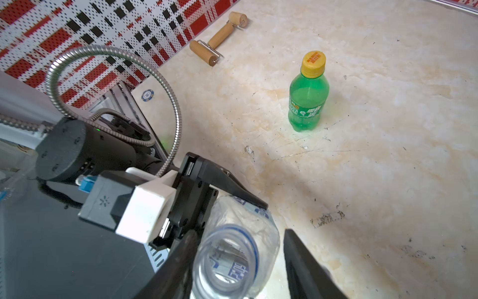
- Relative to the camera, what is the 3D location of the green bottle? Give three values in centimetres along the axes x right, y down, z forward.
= (10.3, -8.5, 25.0)
